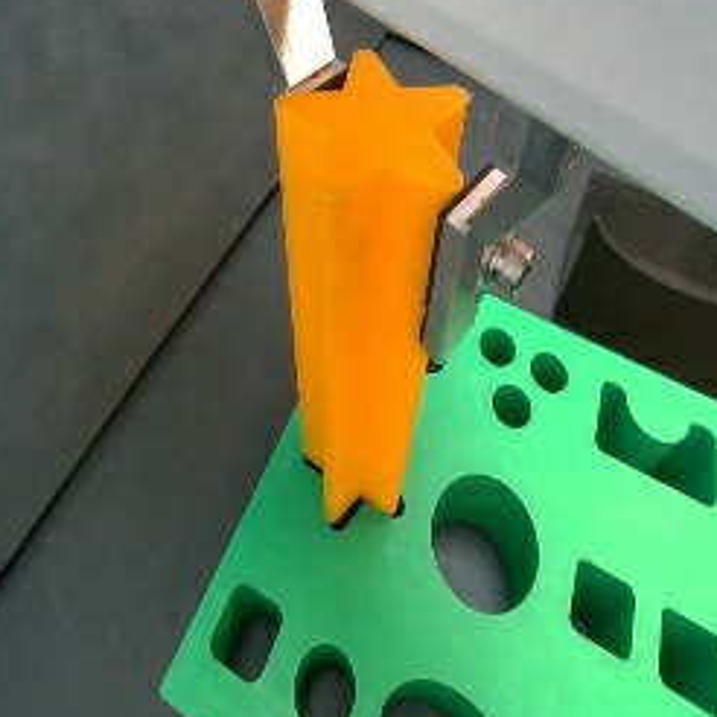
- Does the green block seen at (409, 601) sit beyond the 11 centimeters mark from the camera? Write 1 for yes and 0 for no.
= 1
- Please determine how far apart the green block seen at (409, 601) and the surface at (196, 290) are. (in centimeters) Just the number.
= 24.0
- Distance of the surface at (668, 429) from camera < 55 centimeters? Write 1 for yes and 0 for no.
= 1
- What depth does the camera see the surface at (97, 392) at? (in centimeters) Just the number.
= 29.5
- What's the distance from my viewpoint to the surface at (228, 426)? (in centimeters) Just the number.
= 30.7
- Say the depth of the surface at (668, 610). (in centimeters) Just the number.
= 21.7
